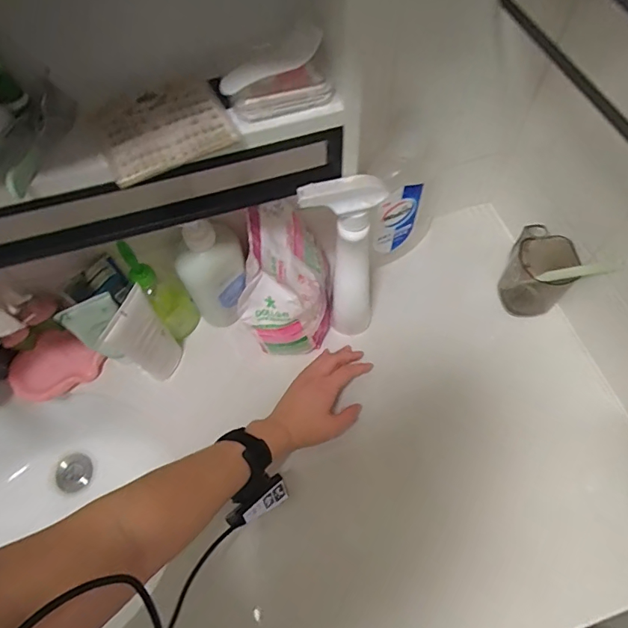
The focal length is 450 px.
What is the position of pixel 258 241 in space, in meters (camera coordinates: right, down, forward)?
(-0.062, -0.080, 0.498)

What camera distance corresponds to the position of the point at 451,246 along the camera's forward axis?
708 mm

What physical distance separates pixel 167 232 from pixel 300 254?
0.168 m

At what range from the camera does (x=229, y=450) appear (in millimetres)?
457

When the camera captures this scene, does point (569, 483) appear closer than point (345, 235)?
No

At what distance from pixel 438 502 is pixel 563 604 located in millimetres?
164

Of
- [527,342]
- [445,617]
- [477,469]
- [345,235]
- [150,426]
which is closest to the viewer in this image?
[345,235]

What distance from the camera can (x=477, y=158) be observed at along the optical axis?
64.5cm

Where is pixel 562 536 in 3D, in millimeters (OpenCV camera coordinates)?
(298, 266, 537)

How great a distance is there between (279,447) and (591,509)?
15.05 inches

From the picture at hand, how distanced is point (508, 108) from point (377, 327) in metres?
0.335

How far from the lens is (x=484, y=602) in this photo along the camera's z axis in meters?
0.519

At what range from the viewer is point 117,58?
0.356 m

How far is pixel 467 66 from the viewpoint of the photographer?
497 millimetres

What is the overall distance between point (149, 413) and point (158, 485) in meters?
0.487

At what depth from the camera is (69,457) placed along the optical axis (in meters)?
0.766

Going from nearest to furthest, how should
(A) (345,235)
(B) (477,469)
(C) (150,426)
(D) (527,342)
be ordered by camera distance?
(A) (345,235) < (B) (477,469) < (D) (527,342) < (C) (150,426)

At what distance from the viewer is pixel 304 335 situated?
579 millimetres

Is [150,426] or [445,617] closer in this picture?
[445,617]

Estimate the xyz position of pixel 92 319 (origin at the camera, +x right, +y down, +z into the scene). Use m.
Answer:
(-0.274, 0.007, 0.554)

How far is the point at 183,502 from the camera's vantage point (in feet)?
1.276

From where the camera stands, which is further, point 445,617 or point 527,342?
point 527,342

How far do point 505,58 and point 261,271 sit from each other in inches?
14.39
